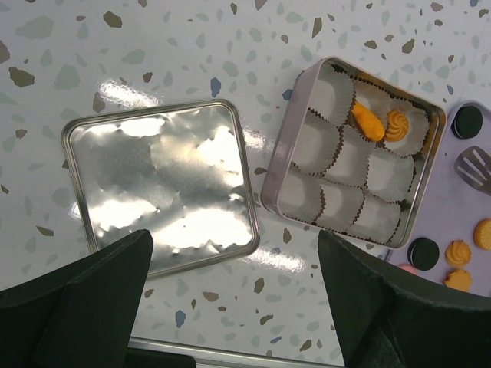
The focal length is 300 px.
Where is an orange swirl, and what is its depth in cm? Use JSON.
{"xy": [397, 129], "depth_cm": 38.4}
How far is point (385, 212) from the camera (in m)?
0.393
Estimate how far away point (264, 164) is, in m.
0.363
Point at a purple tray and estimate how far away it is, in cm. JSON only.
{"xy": [453, 207], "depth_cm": 44.0}
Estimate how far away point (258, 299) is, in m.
0.378
